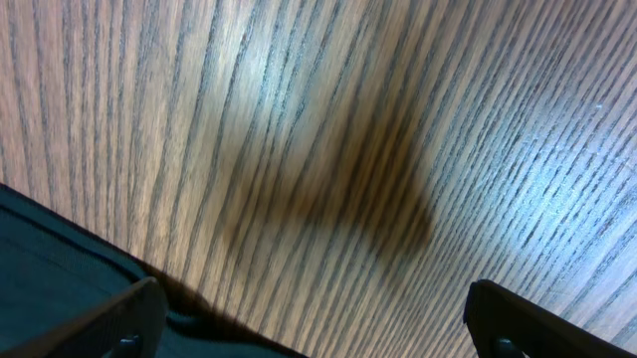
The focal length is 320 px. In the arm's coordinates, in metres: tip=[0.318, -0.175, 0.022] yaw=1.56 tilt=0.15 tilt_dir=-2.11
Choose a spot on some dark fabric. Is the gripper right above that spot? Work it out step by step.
Dark fabric: pixel (65, 269)
Where the gripper would land: (325, 242)
Gap right in the picture ≈ -0.121 m
Gap up in the picture ≈ -0.025 m
Picture right, in the arm's axes = (cos(yaw), sin(yaw)) = (cos(1.56), sin(1.56)) = (0.011, 1.000)
Picture up, in the arm's axes = (-sin(yaw), cos(yaw)) = (-1.000, 0.011)
Move = gap right × picture right + gap up × picture up = -0.121 × (0.011, 1.000) + (-0.025) × (-1.000, 0.011) = (0.024, -0.121) m
Target = tip + move = (0.318, -0.175) + (0.024, -0.121) = (0.342, -0.296) m
Distance to move = √(0.024² + (-0.121)²) = 0.123 m
Lined up (within 0.02 m)? 0.123 ≥ 0.02, so no
